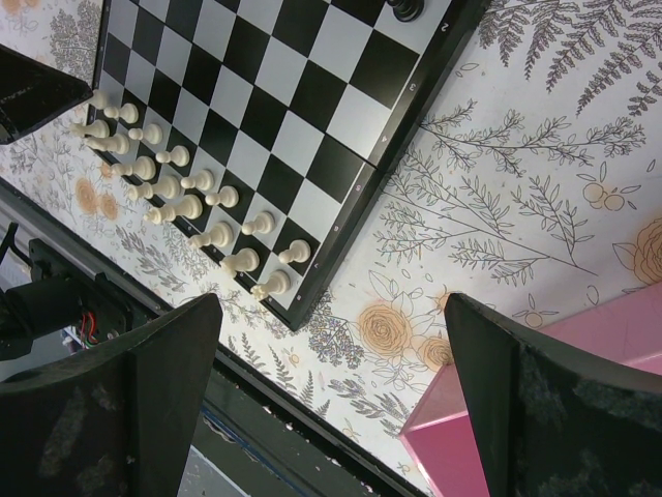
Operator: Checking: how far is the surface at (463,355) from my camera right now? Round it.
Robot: 5 in.
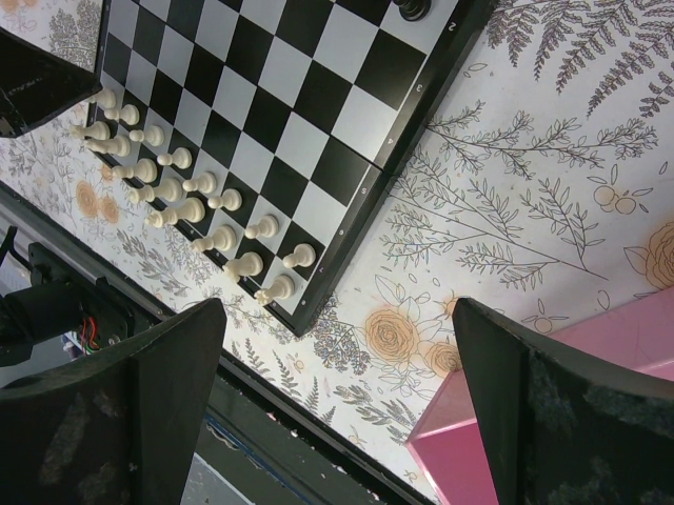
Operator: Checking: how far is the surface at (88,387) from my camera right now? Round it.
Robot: 3 in.
